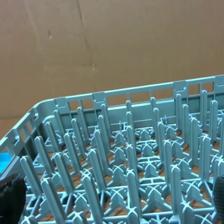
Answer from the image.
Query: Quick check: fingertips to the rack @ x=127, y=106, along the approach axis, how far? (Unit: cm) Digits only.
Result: 36
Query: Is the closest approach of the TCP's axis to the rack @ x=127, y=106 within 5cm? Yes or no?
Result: No
